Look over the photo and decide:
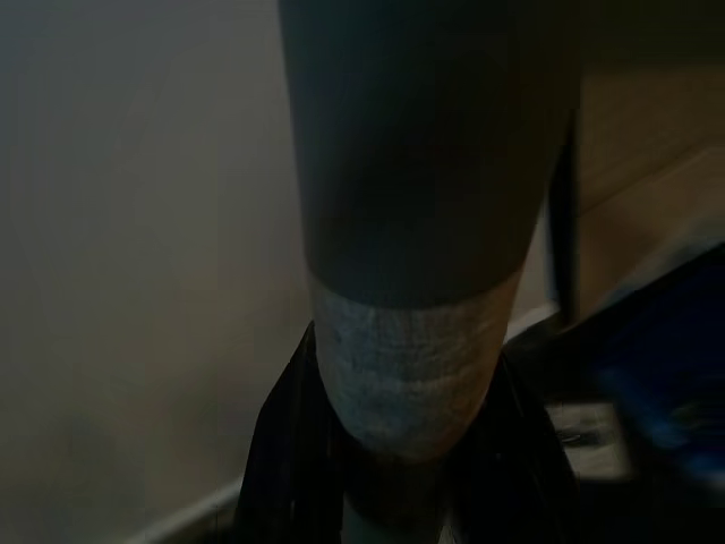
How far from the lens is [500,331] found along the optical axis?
0.189 ft

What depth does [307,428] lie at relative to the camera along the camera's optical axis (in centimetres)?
6.6

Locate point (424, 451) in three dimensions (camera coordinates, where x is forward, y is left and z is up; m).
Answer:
(0.063, -0.008, -0.025)

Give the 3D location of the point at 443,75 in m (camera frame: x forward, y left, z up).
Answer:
(0.042, -0.007, 0.018)

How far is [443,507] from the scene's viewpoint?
2.93 inches

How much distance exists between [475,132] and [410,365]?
2.7 cm

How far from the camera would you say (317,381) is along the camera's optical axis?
0.071 metres

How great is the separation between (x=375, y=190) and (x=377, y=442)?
0.034 metres

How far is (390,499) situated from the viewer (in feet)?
0.232

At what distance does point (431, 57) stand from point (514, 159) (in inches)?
0.51

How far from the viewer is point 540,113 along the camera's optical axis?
1.77 inches

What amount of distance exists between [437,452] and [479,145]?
0.042 metres

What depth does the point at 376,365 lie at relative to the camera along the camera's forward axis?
5.6 cm

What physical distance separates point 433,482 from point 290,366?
0.029m

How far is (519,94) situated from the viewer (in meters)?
0.043

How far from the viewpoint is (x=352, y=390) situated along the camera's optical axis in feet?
0.198

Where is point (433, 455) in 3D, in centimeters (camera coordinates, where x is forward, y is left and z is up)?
(6.4, -0.9, -2.6)
